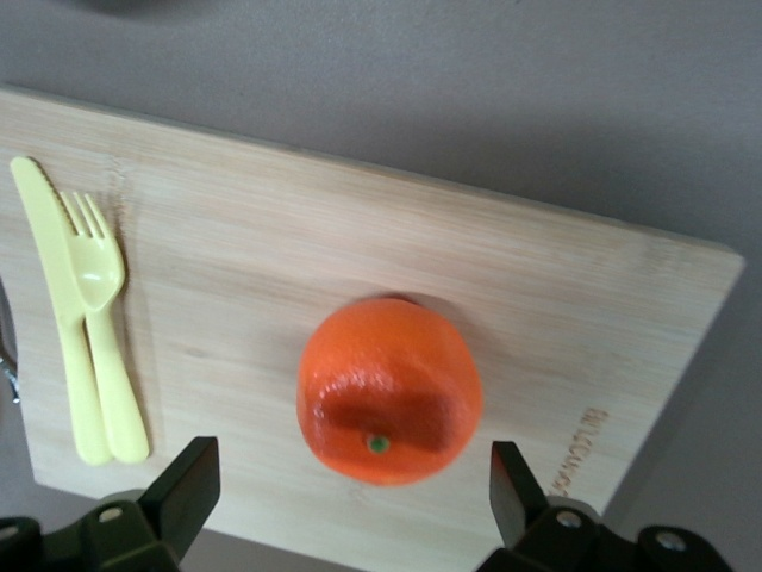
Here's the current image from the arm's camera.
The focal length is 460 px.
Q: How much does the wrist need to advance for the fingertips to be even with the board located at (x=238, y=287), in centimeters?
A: 5.6 centimeters
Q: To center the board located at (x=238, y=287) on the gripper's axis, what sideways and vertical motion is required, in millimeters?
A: 58 millimeters left, 59 millimeters up
